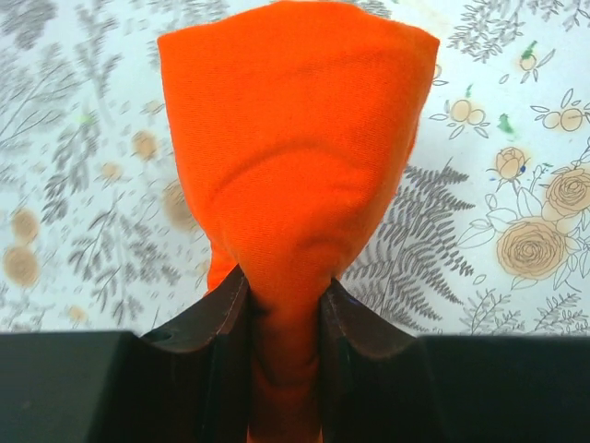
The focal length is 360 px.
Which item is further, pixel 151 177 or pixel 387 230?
pixel 151 177

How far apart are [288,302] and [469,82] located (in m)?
0.19

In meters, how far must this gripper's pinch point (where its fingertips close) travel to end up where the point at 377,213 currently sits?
0.05

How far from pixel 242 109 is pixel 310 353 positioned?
0.256ft

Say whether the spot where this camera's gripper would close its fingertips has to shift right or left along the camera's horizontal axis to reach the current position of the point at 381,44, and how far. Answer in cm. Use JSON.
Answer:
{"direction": "right", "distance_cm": 2.7}

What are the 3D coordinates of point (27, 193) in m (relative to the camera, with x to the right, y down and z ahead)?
(-0.223, -0.027, 0.306)

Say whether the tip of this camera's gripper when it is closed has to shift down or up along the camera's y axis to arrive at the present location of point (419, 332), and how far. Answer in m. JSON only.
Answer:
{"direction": "down", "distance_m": 0.059}

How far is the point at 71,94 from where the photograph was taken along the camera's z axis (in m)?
0.28

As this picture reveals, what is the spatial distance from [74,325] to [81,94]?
201mm

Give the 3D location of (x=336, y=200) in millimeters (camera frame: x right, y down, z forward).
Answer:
(14, -7, 106)

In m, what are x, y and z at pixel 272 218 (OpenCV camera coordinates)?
(-0.004, -0.002, 0.106)

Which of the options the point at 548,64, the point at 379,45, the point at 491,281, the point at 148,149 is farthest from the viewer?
the point at 148,149

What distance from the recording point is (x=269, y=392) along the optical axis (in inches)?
4.66

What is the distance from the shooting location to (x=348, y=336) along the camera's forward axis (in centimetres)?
7.3

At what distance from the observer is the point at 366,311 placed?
92 mm

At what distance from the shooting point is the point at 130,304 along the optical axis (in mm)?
307

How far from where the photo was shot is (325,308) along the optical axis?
95 millimetres

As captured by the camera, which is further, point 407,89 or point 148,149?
point 148,149

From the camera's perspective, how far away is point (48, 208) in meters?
0.30

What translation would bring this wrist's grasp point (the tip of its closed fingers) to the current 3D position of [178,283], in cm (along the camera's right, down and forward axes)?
(-8.7, 3.0, 14.3)

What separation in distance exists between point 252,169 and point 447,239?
179mm

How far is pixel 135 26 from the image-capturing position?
255 mm

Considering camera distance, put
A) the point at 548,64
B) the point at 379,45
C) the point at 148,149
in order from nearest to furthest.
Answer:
1. the point at 379,45
2. the point at 548,64
3. the point at 148,149

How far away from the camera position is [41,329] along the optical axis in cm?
33.6

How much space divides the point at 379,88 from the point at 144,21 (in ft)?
0.74

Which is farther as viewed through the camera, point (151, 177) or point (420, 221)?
point (151, 177)
